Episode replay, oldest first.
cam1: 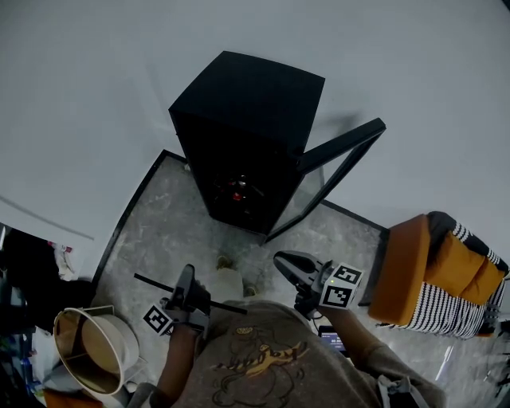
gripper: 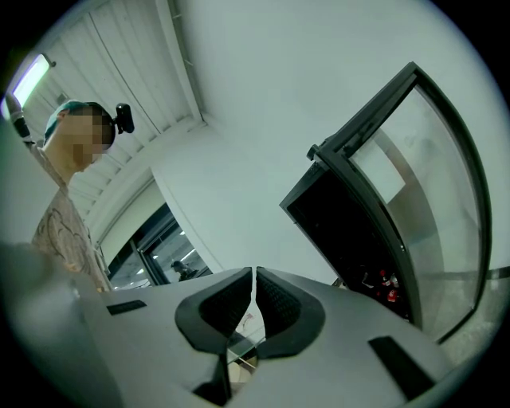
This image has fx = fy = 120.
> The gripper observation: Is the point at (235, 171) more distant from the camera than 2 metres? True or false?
False.
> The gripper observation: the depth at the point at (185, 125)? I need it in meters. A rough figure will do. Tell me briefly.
The scene depth at the point at (185, 125) is 1.4 metres.
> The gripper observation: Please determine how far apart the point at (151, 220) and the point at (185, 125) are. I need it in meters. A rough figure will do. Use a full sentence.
The point at (185, 125) lies at a distance from the point at (151, 220) of about 1.4 metres.
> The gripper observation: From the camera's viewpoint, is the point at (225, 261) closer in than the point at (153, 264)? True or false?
True.
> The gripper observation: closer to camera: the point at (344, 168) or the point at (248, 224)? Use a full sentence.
Checking the point at (344, 168) against the point at (248, 224), the one with less depth is the point at (344, 168).
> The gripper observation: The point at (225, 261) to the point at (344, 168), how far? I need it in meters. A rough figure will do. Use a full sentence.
Measured point to point, the point at (225, 261) and the point at (344, 168) are 1.1 metres apart.
